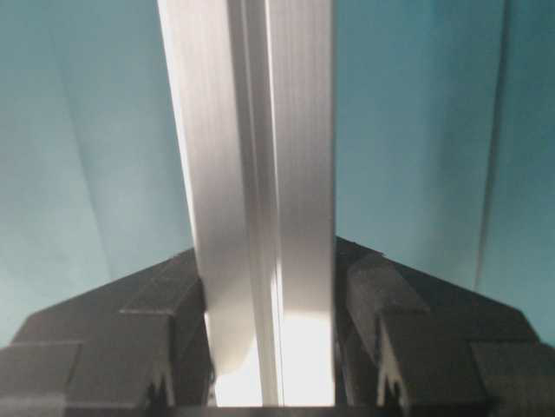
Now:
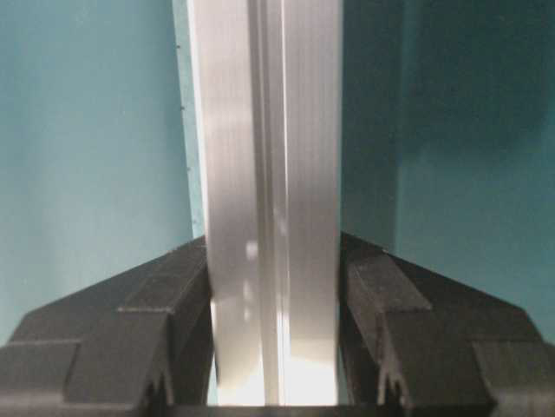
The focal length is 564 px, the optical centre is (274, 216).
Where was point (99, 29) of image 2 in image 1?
out of view
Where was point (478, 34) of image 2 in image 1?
out of view
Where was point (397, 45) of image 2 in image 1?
out of view
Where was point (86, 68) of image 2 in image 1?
out of view
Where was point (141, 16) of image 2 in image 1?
out of view
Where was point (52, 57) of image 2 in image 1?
out of view
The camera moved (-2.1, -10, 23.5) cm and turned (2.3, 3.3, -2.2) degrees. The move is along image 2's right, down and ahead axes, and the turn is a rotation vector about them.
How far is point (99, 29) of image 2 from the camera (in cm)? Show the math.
Same point in image 1: out of view, so can't triangulate
Estimated depth ≈ 16.0 cm
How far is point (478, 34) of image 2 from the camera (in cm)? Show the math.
Same point in image 1: out of view, so can't triangulate
Estimated depth ≈ 16.3 cm
